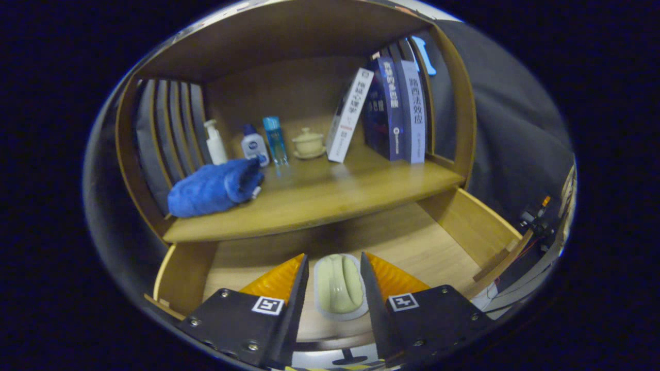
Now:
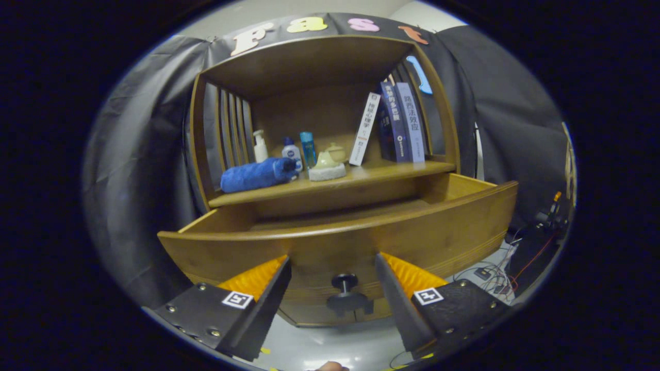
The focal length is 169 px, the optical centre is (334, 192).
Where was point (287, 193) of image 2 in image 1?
[253, 232]
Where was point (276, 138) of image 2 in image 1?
[234, 124]
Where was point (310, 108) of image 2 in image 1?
[277, 85]
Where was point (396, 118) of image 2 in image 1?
[394, 105]
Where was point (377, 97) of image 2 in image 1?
[370, 74]
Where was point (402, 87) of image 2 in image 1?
[408, 67]
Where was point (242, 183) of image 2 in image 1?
[193, 209]
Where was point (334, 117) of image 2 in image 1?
[307, 95]
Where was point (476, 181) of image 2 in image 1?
[492, 214]
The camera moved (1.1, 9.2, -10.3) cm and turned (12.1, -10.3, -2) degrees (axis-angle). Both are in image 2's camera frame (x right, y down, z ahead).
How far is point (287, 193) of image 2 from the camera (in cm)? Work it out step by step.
In image 1: (253, 232)
Lens distortion: too large to triangulate
Estimated depth: about 29.1 cm
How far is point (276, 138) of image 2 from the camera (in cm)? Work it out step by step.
In image 1: (234, 124)
Lens distortion: too large to triangulate
Estimated depth: about 60.2 cm
